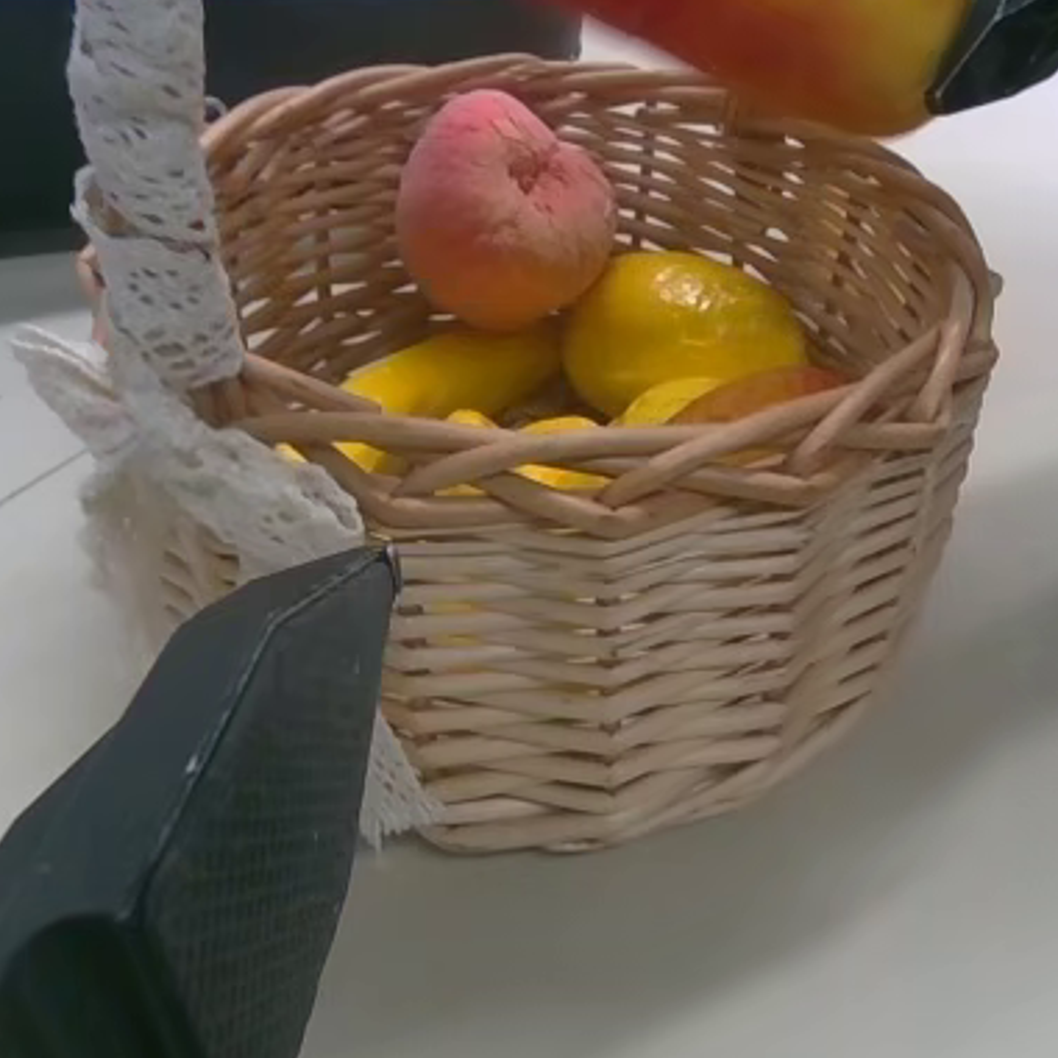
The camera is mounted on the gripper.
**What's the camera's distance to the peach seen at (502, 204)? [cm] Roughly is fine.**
29 centimeters

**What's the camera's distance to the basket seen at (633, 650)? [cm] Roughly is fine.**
19 centimeters

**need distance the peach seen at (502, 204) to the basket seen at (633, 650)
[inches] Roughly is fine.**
6 inches

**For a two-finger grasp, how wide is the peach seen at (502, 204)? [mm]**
59 millimeters

